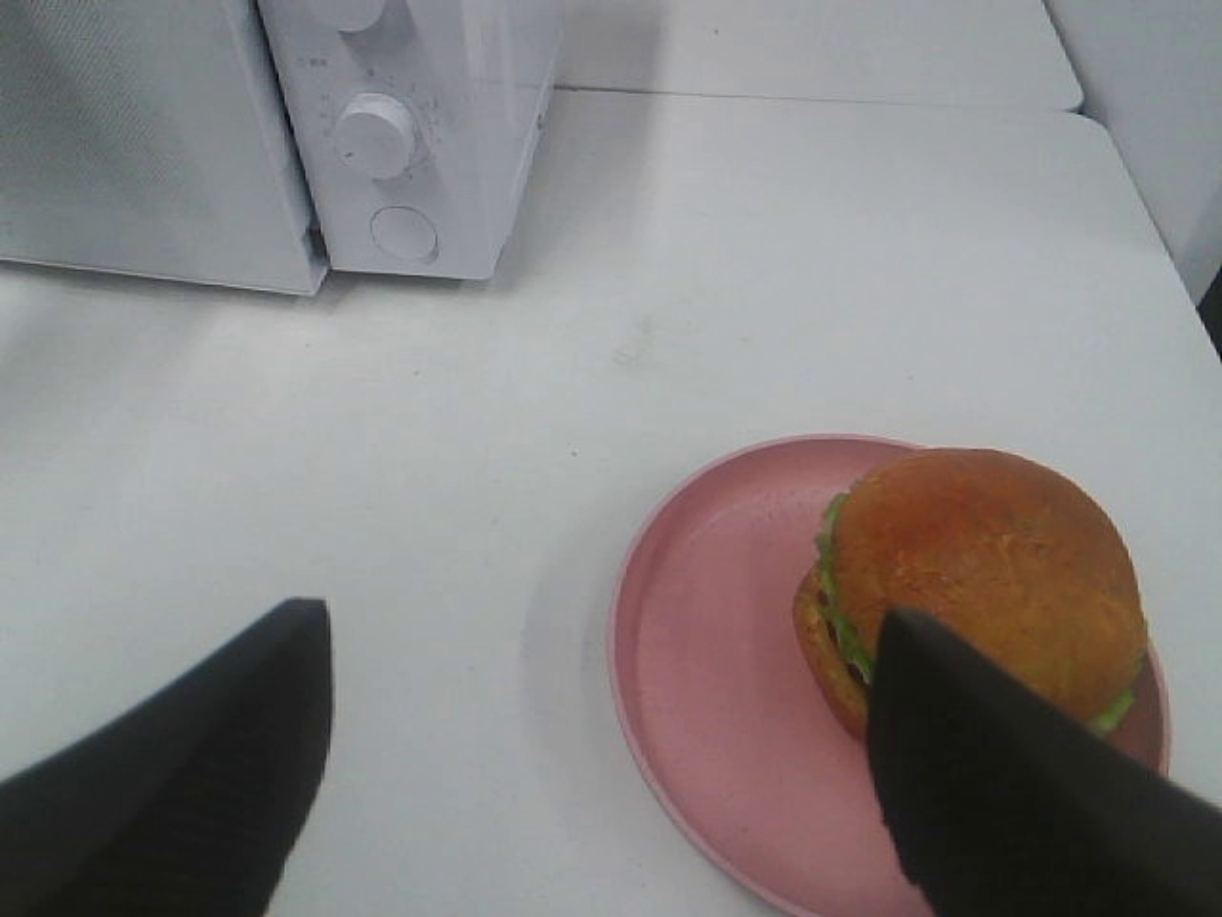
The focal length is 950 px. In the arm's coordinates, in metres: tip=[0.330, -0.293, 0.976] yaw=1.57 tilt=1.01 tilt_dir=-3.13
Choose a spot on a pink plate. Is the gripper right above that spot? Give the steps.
Pink plate: pixel (705, 690)
Where the gripper would land: below the picture
Offset right in the picture ≈ 0.036 m
Offset up in the picture ≈ 0.091 m
Picture right, in the arm's axes = (cos(yaw), sin(yaw)) = (cos(1.57), sin(1.57)) = (0.001, 1.000)
Picture up, in the arm's axes = (-sin(yaw), cos(yaw)) = (-1.000, 0.001)
Move = offset right × picture right + offset up × picture up = 0.036 × (0.001, 1.000) + 0.091 × (-1.000, 0.001) = (-0.091, 0.036) m
Target = tip + move = (0.330, -0.293) + (-0.091, 0.036) = (0.239, -0.257) m
Distance to move = √((-0.091)² + 0.036²) = 0.098 m
Lined up (within 0.02 m)? 0.098 ≥ 0.02, so no
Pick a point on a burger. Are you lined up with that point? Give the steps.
Burger: pixel (978, 575)
Where the gripper would land: below the picture
Offset right in the picture ≈ 0.113 m
Offset up in the picture ≈ 0.091 m
Picture right, in the arm's axes = (cos(yaw), sin(yaw)) = (cos(1.57), sin(1.57)) = (0.001, 1.000)
Picture up, in the arm's axes = (-sin(yaw), cos(yaw)) = (-1.000, 0.001)
Move = offset right × picture right + offset up × picture up = 0.113 × (0.001, 1.000) + 0.091 × (-1.000, 0.001) = (-0.091, 0.113) m
Target = tip + move = (0.330, -0.293) + (-0.091, 0.113) = (0.239, -0.180) m
Distance to move = √((-0.091)² + 0.113²) = 0.145 m
Lined up (within 0.02 m)? 0.145 ≥ 0.02, so no
